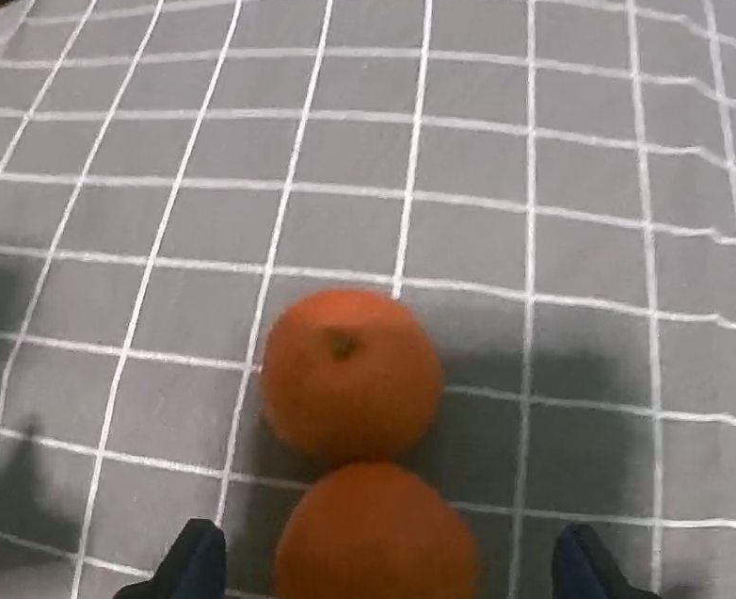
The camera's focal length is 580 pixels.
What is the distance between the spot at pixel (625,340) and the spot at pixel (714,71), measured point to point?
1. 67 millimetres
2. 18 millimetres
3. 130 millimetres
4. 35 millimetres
3. 130 millimetres
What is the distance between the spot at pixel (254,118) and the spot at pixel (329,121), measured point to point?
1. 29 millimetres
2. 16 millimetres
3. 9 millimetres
1. 29 millimetres
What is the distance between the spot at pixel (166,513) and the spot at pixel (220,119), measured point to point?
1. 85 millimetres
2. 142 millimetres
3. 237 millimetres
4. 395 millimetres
2. 142 millimetres
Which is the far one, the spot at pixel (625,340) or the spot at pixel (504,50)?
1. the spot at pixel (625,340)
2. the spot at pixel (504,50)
2. the spot at pixel (504,50)
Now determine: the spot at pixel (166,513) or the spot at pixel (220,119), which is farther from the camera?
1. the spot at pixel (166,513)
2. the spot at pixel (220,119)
2. the spot at pixel (220,119)
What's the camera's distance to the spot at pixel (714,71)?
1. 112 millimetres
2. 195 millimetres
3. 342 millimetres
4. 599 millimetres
2. 195 millimetres
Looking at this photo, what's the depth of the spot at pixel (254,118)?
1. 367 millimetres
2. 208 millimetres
2. 208 millimetres
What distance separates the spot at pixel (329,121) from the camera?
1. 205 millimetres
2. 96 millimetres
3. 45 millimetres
1. 205 millimetres
